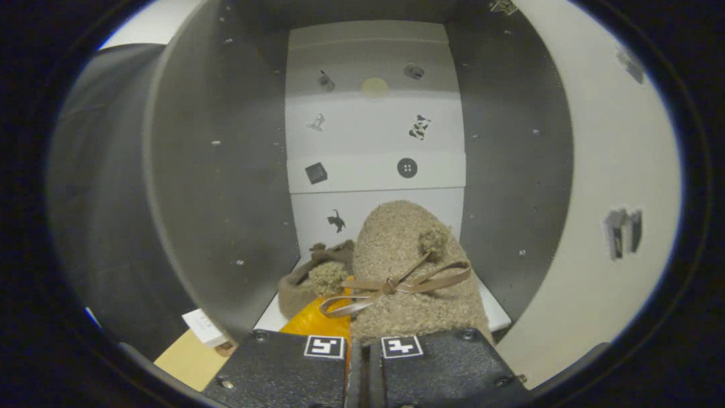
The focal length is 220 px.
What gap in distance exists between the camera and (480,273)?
34.0 cm

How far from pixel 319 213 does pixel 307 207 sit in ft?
0.096

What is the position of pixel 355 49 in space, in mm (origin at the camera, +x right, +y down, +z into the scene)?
(-13, -369, 332)

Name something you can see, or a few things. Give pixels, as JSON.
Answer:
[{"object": "cabinet door", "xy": [600, 171]}, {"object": "open shoe cabinet", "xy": [220, 171]}, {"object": "fuzzy tan slipper", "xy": [410, 271]}, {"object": "small white block", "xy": [206, 327]}]

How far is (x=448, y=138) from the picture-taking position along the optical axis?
0.379 m

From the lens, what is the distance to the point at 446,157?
38.8 centimetres

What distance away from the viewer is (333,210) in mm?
432

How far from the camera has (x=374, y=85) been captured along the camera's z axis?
35.8 cm

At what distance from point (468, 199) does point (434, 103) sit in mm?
228

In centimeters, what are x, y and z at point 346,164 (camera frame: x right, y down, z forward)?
(-3.0, -8.7, 40.3)

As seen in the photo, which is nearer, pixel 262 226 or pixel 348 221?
pixel 262 226

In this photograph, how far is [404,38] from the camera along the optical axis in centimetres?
31.7

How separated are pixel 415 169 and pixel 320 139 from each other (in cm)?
19.4

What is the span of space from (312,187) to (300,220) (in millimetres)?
87

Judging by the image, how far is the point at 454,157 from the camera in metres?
0.387

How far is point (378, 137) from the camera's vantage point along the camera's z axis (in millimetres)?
388
